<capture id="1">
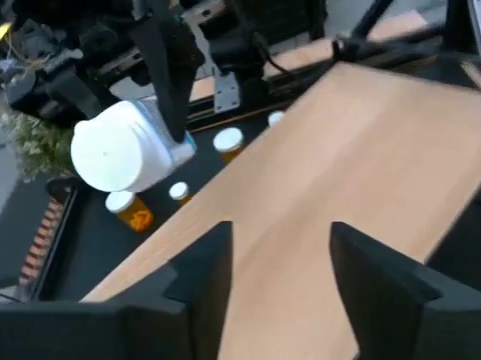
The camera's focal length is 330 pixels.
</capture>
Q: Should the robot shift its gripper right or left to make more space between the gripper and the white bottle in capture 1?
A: right
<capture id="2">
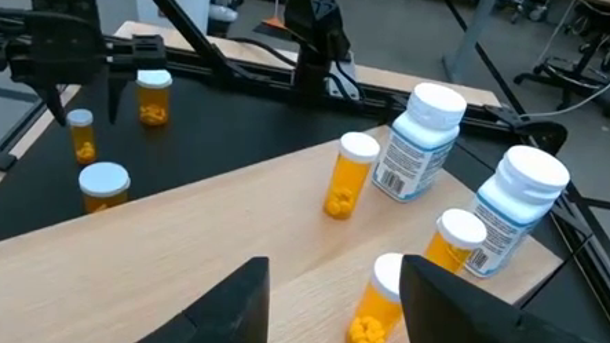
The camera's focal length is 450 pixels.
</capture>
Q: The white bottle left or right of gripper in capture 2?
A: right
